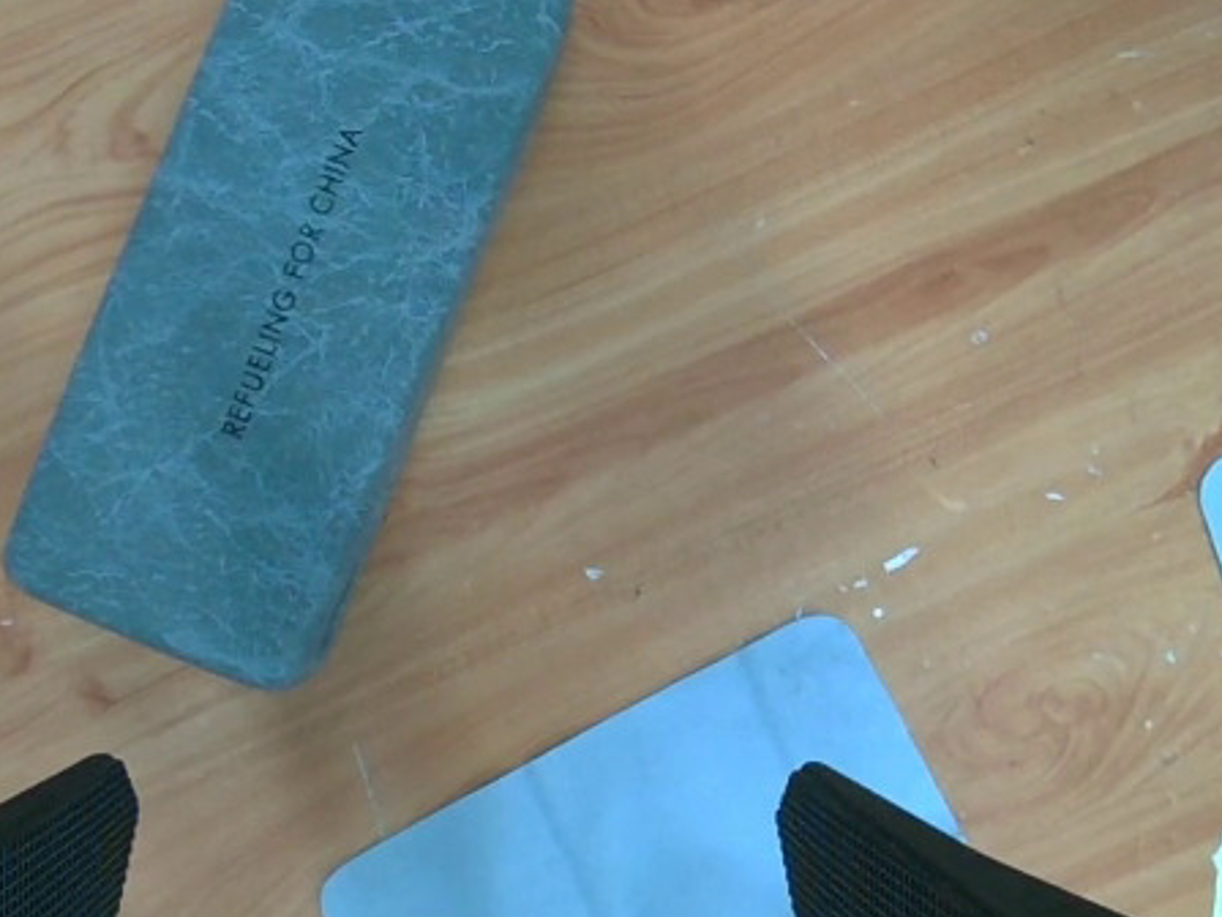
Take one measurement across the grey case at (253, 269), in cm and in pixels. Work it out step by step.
Actual size ≈ 6.6 cm
Endpoints: (135, 224), (443, 343)
Apparent size = √((443 - 135)² + (343 - 224)²) = 330 px
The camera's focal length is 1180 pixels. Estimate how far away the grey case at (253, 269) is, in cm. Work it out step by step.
Distance = focal length × actual size / apparent size = 1180 × 6.6 / 330 = 23.6 cm
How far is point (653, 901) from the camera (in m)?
0.268
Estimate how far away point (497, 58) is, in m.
0.236
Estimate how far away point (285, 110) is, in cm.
23.5
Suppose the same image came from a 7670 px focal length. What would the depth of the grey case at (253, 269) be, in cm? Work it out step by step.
Distance = focal length × actual size / apparent size = 7670 × 6.6 / 330 = 153.4 cm
